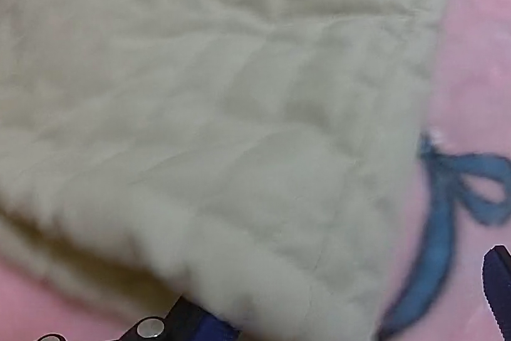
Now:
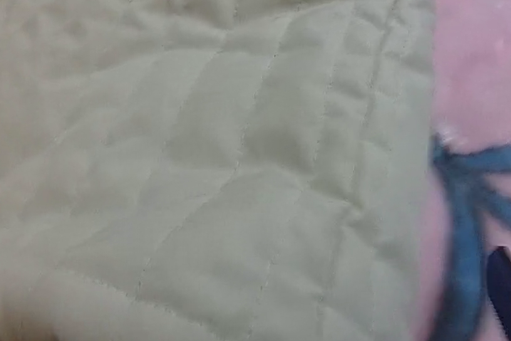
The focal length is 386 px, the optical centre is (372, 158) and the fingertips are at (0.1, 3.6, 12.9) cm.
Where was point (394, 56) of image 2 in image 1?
[405, 64]
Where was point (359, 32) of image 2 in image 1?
[380, 41]
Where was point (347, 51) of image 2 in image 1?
[369, 53]
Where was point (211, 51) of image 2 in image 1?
[262, 38]
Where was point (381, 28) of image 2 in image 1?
[398, 40]
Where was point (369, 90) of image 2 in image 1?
[382, 85]
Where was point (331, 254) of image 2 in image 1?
[340, 197]
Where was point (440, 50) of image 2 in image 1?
[443, 67]
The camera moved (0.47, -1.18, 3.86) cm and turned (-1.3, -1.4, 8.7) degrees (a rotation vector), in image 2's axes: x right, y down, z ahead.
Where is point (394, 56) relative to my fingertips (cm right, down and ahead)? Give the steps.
Match in image 1: (405, 64)
Lens distortion: small
Corrected for the turn = (405, 64) rotated by (1.3, 1.4, -8.7) degrees = (399, 50)
Shift in y = 50 - 56 = -6 px, too small to triangulate
Depth by eye ≈ 15.4 cm
Right of the camera = (x - centre x) · depth / focal length = (394 - 372) · 15.4 / 386 = 0.9 cm
Down from the camera = (y - centre y) · depth / focal length = (56 - 158) · 15.4 / 386 = -4.1 cm
Offset = (right, down, depth) - fingertips = (0.9, -4.1, 15.4) - (0.1, 3.6, 12.9) = (0.8, -7.7, 2.5) cm
Between the fingers? no
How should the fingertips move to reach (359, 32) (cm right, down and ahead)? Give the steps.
Match in image 1: (380, 41)
Lens distortion: small
Corrected for the turn = (380, 41) rotated by (1.3, 1.4, -8.7) degrees = (371, 31)
Shift in x = 371 - 359 = 12 px
Pixels from centre = 371 - 372 = -1 px
Depth = (focal length · move right - pixels from centre · move ahead) / shift = (386 · 0.47 - (-1) · 3.86) / 12 = (181.42 - (-3.86)) / 12 = 185.28 / 12 = 15.4 cm
Right of the camera ≈ -0.5 cm
Down from the camera ≈ -5.2 cm
Offset = (right, down, depth) - fingertips = (-0.5, -5.2, 15.4) - (0.1, 3.6, 12.9) = (-0.6, -8.8, 2.5) cm
Between the fingers? no
